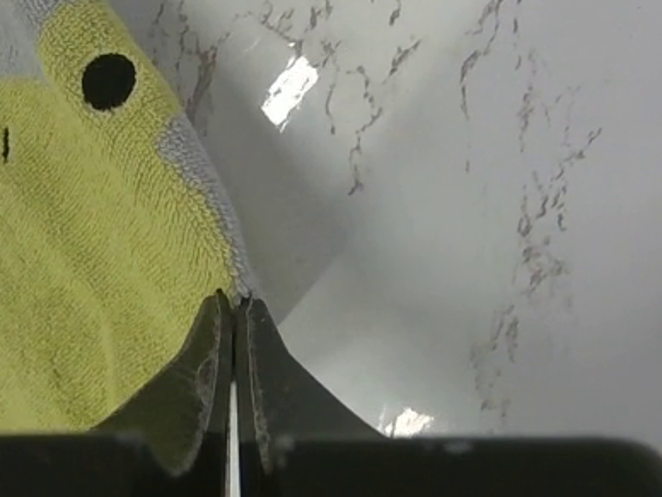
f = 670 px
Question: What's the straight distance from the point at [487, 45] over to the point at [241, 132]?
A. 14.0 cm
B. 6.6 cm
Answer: B

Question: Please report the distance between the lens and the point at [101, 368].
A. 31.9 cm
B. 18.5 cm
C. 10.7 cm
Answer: B

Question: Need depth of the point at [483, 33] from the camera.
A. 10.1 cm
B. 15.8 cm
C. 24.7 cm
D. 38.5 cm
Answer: B

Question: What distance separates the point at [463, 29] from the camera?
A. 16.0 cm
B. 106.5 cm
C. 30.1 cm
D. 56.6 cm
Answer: A

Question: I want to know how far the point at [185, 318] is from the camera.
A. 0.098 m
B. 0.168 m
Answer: B

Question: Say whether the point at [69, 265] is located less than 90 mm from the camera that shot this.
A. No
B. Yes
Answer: A

